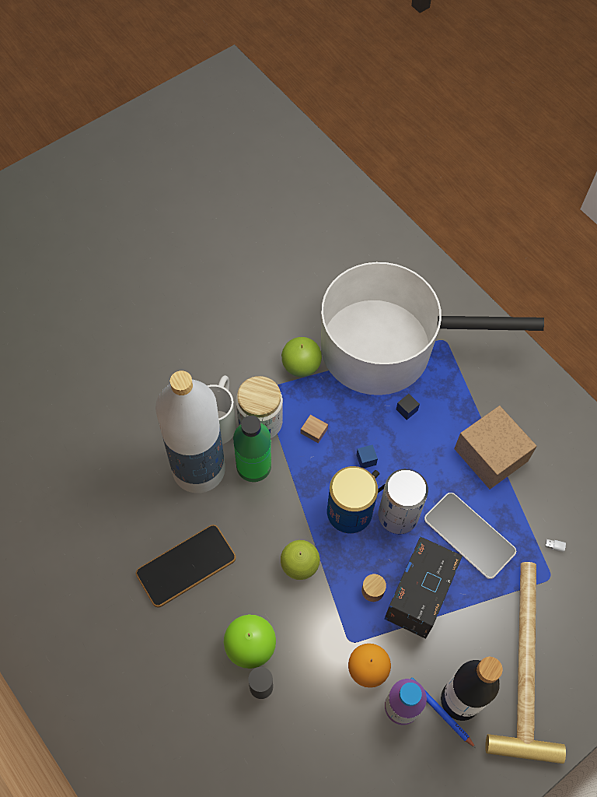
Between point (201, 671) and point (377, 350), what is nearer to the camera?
point (201, 671)

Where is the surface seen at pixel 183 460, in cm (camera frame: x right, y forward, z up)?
(-17.5, 145.7, -9.4)

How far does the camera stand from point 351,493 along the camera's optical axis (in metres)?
1.46

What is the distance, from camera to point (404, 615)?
55.79 inches

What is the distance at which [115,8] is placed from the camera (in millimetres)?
2979

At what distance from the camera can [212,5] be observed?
299.3 cm

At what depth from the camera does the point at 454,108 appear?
9.232 feet

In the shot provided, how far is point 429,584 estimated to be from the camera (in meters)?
1.43

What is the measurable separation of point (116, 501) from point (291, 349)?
1.257ft

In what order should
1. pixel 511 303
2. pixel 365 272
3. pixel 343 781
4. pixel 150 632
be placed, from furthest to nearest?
pixel 511 303, pixel 365 272, pixel 150 632, pixel 343 781

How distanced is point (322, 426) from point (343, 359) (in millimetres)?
118

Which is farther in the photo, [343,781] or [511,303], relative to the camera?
[511,303]

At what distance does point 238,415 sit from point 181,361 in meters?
0.18

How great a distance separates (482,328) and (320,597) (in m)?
0.51

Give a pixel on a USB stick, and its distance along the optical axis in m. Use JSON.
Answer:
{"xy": [556, 545], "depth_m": 1.533}

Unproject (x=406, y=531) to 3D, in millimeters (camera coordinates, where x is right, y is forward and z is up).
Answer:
(174, 1538, -214)

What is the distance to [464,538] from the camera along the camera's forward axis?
60.48 inches

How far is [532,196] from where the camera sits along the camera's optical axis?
2.67m
